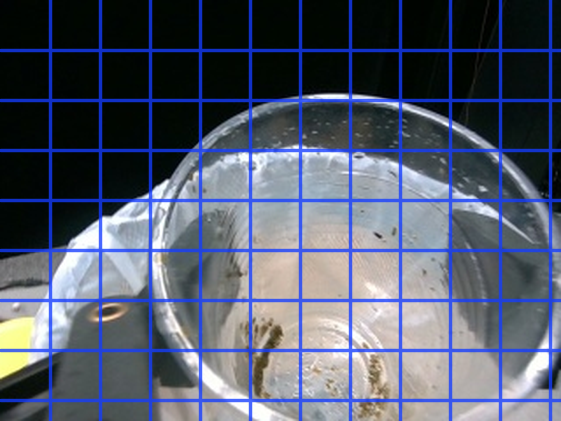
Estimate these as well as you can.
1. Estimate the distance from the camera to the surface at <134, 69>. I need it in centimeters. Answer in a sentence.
From the viewpoint of this photo, the surface at <134, 69> is 90.7 cm away.
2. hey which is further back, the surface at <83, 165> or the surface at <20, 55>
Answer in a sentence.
Depth comparison of the surface at <83, 165> and the surface at <20, 55>: the farther is the surface at <83, 165>.
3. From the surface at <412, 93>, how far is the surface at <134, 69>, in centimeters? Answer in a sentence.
Going straight from the surface at <412, 93> to the surface at <134, 69> covers 97.9 cm.
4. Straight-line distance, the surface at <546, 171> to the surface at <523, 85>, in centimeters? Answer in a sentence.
The surface at <546, 171> and the surface at <523, 85> are 39.8 cm apart.
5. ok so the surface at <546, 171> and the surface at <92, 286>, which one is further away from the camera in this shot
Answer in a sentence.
Out of the surface at <546, 171> and the surface at <92, 286>, the one further from the camera is the surface at <546, 171>.
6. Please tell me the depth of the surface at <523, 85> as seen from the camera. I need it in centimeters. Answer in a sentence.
The distance between the camera and the surface at <523, 85> comes out to 127.0 cm.
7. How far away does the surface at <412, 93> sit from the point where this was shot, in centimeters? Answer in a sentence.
The estimated depth of the surface at <412, 93> from the camera is 140.2 cm.
